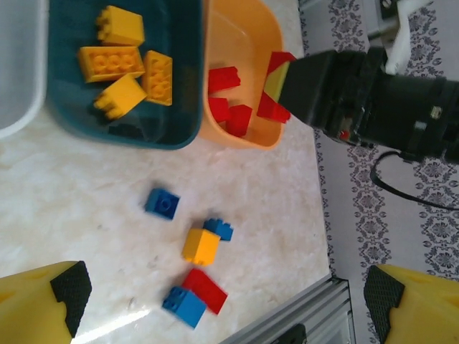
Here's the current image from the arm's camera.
Question: For the fingers to point straight at the dark teal dish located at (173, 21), how much horizontal and vertical travel is needed? Reply in plain English.
Answer: Aligning the claw with the dark teal dish in the tool frame takes 3.0 inches to the left and 3.6 inches up.

Question: For alignment with the yellow brick located at (201, 245), would you move the gripper left or right? Reply in plain English.
Answer: With the gripper as reference, the yellow brick located at (201, 245) sits to the left.

Question: Looking at the image, how far left or right of the fingertips is the small blue brick located at (161, 204)? Reply in plain English.
Answer: Centering the tool tip on the small blue brick located at (161, 204) calls for a sideways translation of 3.1 inches to the left.

Question: How far should I advance the hand so its fingertips are level with the small blue brick located at (161, 204)? Reply in plain English.
Answer: Ignoring sideways offset, the small blue brick located at (161, 204) is ahead of the fingertips along the gripper's axis by 8.7 inches.

Question: tcp to the yellow brick located at (201, 245) along the approach axis, how far
Reply in plain English.
Answer: Depth-wise, along the approach, the yellow brick located at (201, 245) lies in front of the fingers by 8.6 inches.

